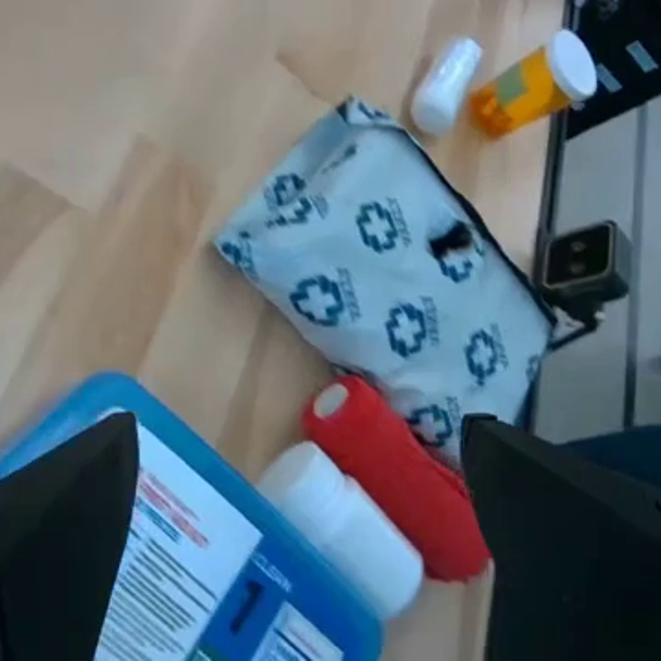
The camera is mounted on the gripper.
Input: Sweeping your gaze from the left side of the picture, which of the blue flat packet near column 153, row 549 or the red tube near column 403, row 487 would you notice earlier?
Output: the blue flat packet
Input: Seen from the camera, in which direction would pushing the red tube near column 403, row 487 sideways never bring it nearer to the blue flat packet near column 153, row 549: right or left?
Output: right
